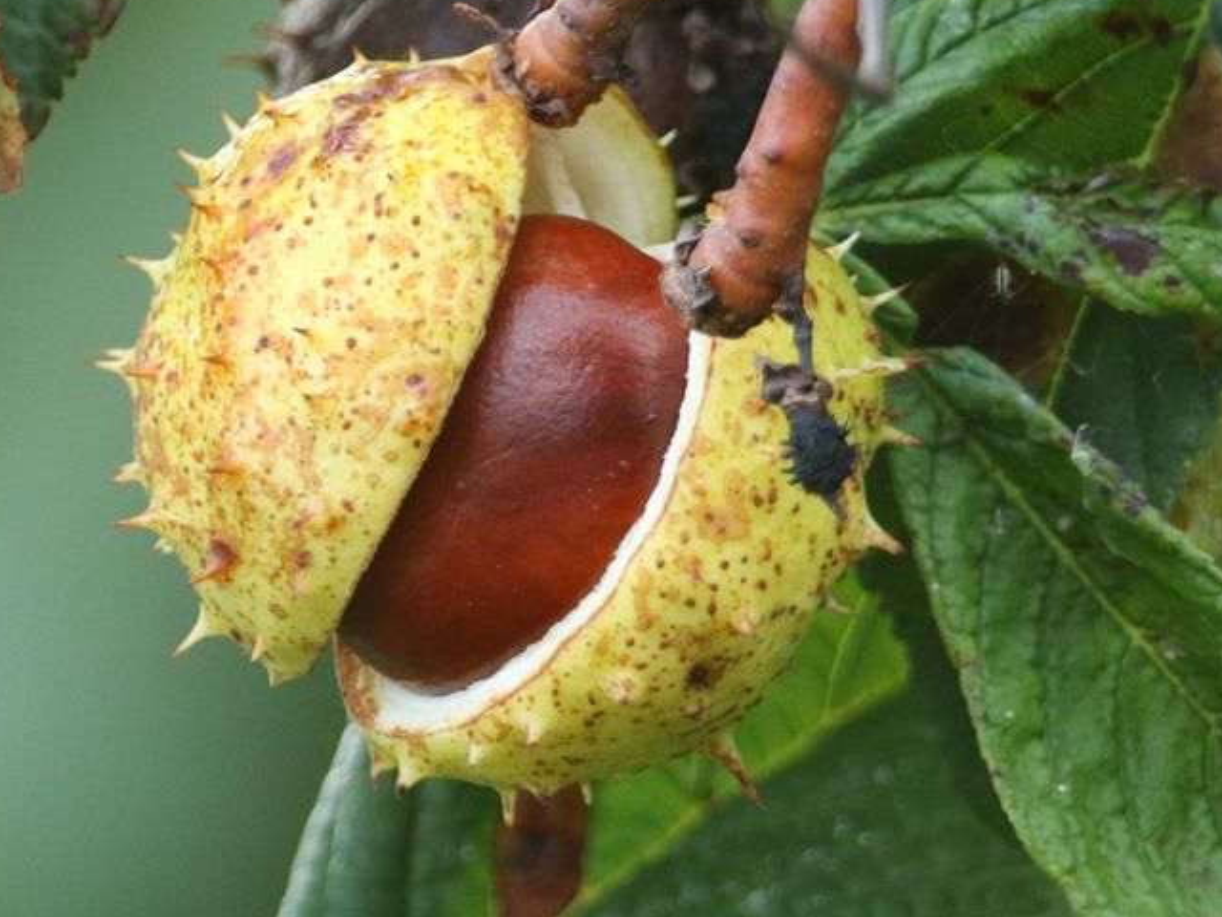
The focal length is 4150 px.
To grasp the conker at x=482, y=432, what opening width is needed (m)?
0.054 meters
what is distance of the brown twig at x=827, y=46 to the camera
I need it in m.
Maybe 0.258 meters.
what length is the shiny brown conker at x=529, y=459
I need it in m.
Looks like 0.034 meters.
